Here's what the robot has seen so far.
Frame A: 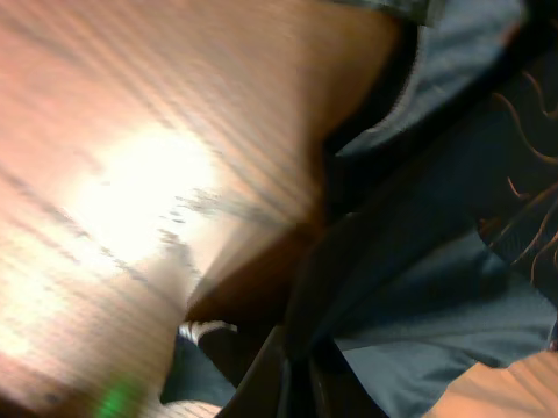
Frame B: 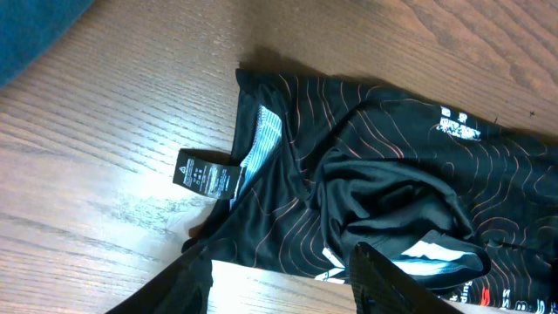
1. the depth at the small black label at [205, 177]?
22.4cm
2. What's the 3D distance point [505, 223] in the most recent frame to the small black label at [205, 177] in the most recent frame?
30.5cm
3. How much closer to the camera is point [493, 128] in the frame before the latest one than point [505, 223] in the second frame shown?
10.5cm
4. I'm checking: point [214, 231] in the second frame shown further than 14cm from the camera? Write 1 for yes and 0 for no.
1
